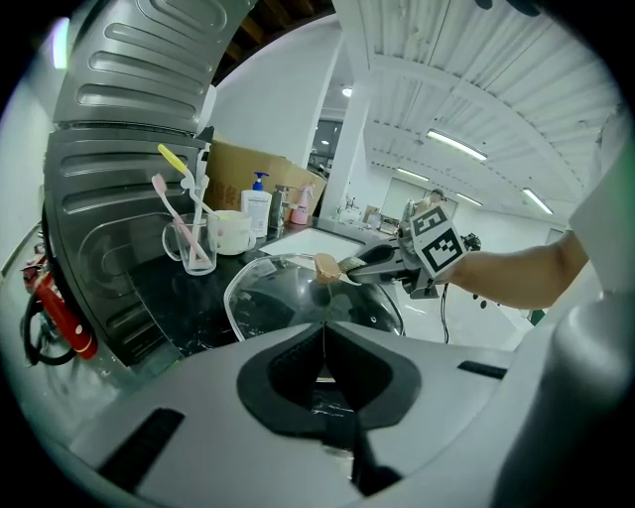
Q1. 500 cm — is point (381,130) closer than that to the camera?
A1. yes

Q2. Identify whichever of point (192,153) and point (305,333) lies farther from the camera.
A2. Point (192,153) is deeper.

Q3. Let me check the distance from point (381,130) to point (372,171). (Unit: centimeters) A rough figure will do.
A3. That's roughly 199 cm.

